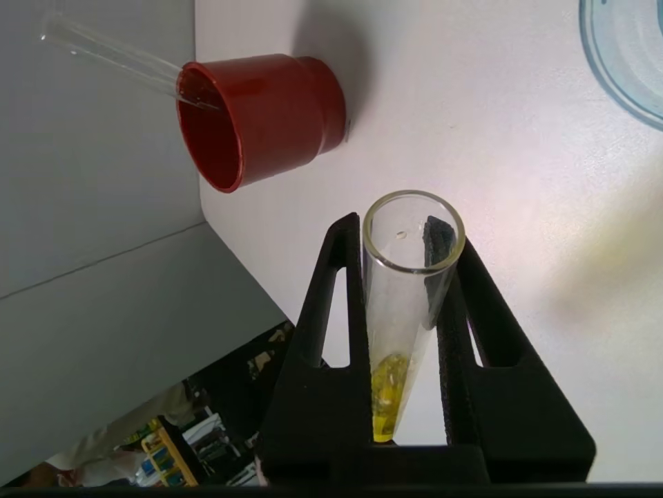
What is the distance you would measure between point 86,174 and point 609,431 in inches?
19.64

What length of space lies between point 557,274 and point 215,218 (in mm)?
443

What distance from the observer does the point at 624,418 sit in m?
0.23

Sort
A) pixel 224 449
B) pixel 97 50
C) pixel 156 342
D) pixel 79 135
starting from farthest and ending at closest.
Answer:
pixel 224 449 → pixel 156 342 → pixel 79 135 → pixel 97 50

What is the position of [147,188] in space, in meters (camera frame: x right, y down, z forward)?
(-0.213, -0.071, 0.531)

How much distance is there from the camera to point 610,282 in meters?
0.21

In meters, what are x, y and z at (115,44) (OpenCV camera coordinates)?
(-0.189, -0.180, 0.401)

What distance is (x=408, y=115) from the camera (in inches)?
10.82

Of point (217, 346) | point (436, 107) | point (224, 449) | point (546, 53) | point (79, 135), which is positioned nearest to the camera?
point (546, 53)

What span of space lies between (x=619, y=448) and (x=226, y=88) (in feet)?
1.00

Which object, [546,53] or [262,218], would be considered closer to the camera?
[546,53]

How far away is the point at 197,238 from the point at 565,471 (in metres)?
0.63

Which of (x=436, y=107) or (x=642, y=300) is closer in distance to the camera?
(x=642, y=300)

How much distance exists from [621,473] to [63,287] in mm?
576

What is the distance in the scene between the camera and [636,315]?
209 millimetres

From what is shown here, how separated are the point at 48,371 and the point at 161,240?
0.24 meters

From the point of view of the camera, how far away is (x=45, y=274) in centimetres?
51.4

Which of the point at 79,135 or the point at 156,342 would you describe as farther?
the point at 156,342

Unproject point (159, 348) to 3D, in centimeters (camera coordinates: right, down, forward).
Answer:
(-29.0, 16.8, 77.2)

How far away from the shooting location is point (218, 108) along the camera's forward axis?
326 mm

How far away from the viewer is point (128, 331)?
2.244ft

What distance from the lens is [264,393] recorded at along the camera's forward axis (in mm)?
1932

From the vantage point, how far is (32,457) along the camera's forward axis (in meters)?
0.73
